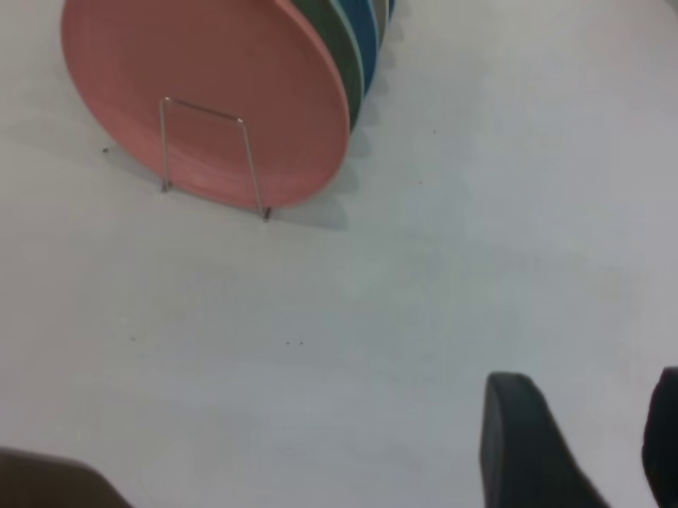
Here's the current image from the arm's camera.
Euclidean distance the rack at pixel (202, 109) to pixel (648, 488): 15.2 inches
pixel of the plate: (212, 64)
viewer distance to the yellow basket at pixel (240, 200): not in frame
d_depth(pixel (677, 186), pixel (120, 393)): 5.1 inches
